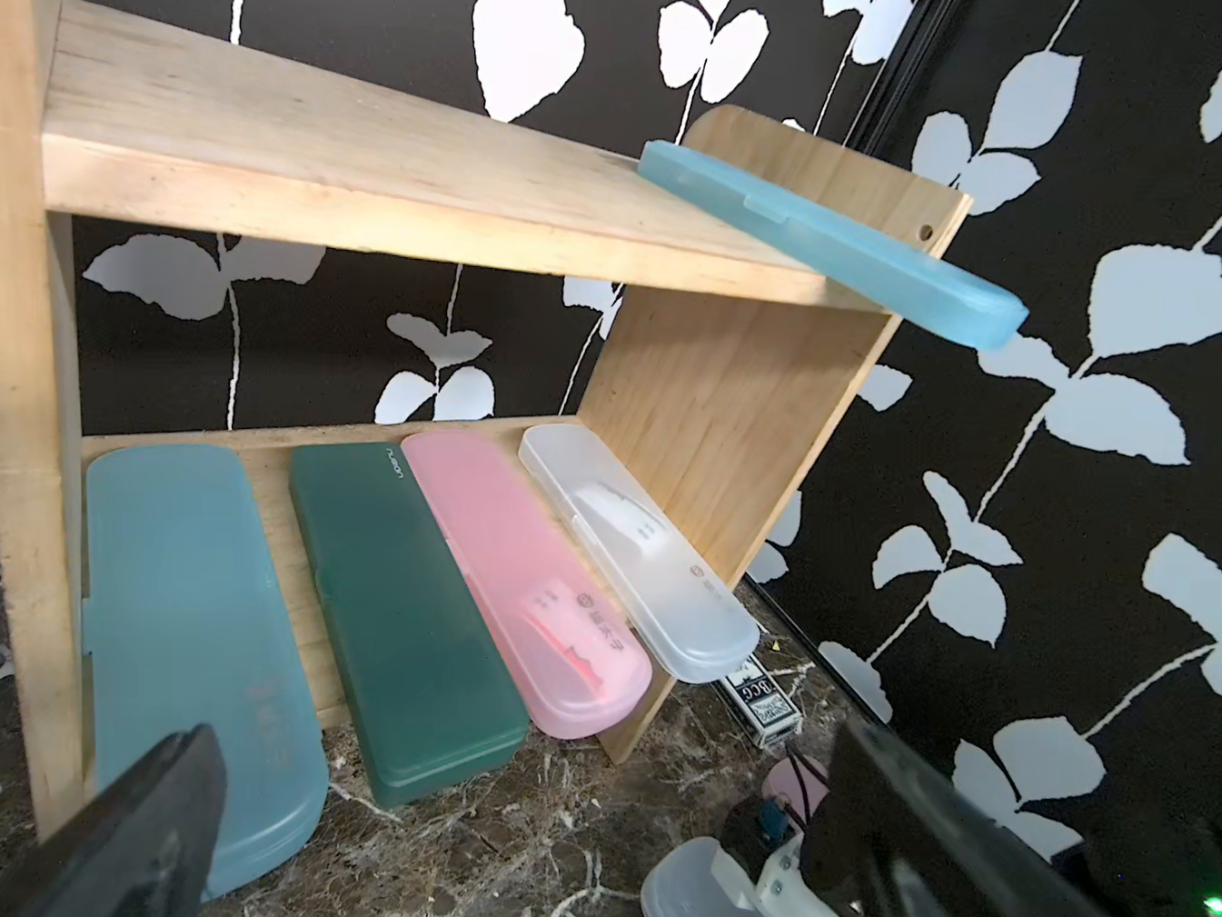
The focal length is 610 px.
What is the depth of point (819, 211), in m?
0.331
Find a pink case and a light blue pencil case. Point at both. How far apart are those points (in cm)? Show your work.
Pink case: at (565, 642), depth ≈ 32.2 cm
Light blue pencil case: at (917, 285), depth ≈ 25.7 cm
Gap across the image ≈ 21.8 cm
Depth gap = 32.2 - 25.7 = 6.5 cm
Distance = sqrt(gap across the image^2 + depth gap^2) = sqrt(21.8^2 + 6.5^2) = 22.7 cm
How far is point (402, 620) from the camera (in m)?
0.294
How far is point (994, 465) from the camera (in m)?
0.663
